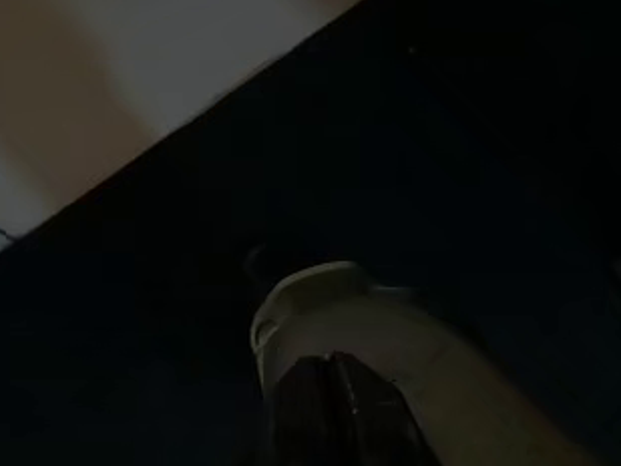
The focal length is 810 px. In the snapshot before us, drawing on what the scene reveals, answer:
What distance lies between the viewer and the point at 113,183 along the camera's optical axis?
611 mm

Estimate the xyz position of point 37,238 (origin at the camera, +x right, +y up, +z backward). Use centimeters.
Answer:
(-20.9, -0.4, -61.0)

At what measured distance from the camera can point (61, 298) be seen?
24.22 inches

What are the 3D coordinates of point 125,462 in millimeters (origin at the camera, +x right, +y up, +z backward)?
(-146, -183, -625)

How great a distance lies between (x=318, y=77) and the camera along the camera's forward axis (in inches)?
24.40

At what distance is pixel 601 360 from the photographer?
2.109 feet

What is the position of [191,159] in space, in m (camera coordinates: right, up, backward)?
(-0.090, 0.055, -0.617)

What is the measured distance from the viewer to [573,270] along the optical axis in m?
0.635

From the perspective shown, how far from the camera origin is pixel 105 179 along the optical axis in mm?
608

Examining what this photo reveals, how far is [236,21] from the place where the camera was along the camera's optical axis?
0.602 m

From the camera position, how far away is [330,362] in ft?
0.324

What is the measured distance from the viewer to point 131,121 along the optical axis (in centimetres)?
60.1
